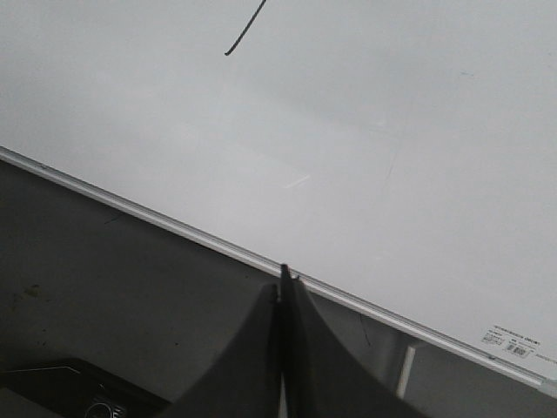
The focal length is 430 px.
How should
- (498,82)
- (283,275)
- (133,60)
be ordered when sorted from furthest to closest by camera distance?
(133,60) → (498,82) → (283,275)

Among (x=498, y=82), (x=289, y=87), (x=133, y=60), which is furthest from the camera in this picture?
(x=133, y=60)

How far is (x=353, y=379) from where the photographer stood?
2.75 inches

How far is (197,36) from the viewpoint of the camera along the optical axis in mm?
370

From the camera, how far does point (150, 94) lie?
41.0 centimetres

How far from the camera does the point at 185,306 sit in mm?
1121

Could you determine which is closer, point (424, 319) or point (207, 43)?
point (207, 43)

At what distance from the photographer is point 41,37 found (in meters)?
0.411

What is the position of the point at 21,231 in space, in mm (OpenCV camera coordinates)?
(-686, 87, 1165)

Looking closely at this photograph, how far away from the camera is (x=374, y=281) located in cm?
43.8

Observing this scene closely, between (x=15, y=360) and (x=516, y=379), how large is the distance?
3.517 ft

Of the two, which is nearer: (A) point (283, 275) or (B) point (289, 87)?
(A) point (283, 275)

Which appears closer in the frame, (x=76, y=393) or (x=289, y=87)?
(x=289, y=87)

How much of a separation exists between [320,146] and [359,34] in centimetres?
9.9

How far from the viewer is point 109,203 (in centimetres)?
48.3

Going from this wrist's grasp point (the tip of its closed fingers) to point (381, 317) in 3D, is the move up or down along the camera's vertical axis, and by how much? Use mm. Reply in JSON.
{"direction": "down", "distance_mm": 93}

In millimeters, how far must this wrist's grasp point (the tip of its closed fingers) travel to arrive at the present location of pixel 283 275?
14

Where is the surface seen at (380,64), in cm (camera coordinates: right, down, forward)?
(8.2, -10.5, 33.6)

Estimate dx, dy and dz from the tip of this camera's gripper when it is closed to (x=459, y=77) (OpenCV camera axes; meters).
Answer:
(0.134, -0.122, 0.207)

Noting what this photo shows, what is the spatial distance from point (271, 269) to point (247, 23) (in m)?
0.249

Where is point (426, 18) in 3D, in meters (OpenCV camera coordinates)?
(0.108, -0.130, 0.312)

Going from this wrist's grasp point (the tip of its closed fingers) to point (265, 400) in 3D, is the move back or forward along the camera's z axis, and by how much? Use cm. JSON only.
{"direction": "back", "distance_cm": 5.1}

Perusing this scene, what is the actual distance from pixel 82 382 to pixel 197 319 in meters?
0.294

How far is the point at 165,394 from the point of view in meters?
1.031

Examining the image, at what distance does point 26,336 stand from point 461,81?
113.4 cm

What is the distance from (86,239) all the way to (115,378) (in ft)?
1.229

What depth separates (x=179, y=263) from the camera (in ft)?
3.819
